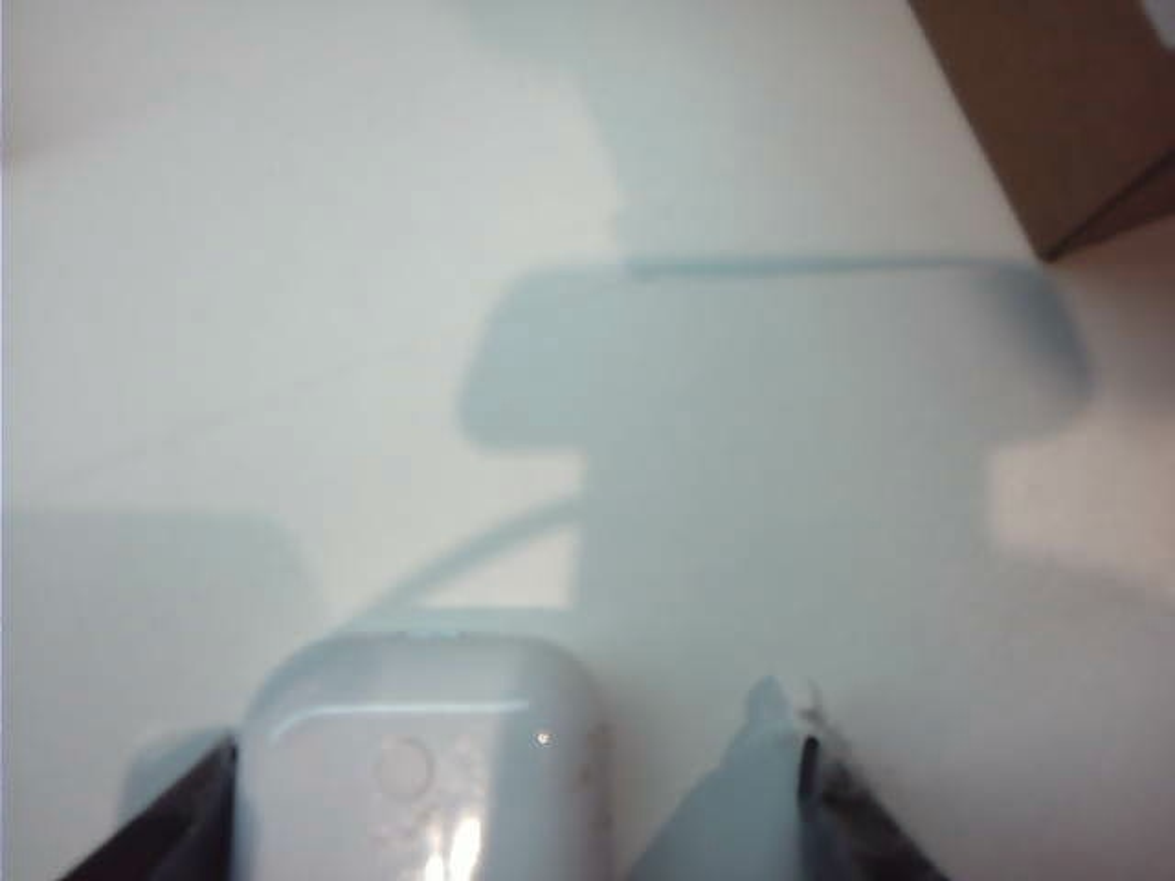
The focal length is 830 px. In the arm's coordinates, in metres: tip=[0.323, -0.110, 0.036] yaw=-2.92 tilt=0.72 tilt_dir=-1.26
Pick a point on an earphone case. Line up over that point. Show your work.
Earphone case: pixel (423, 764)
Spot straight below the gripper: (521, 776)
Error right in the picture ≈ -0.009 m
Error up in the picture ≈ 0.003 m
Picture right, in the arm's axes = (cos(yaw), sin(yaw)) = (cos(-2.92), sin(-2.92)) = (-0.976, -0.220)
Picture up, in the arm's axes = (-sin(yaw), cos(yaw)) = (0.220, -0.976)
Move = error right * picture right + error up * picture up = -0.009 * (-0.976, -0.220) + 0.003 * (0.220, -0.976) = (0.009, -0.001) m
Target = tip + move = (0.323, -0.110) + (0.009, -0.001) = (0.332, -0.111) m
Distance to move = sqrt(0.009^2 + (-0.001)^2) = 0.009 m
Lined up before the move (within 0.02 m)? 0.009 < 0.02, so yes
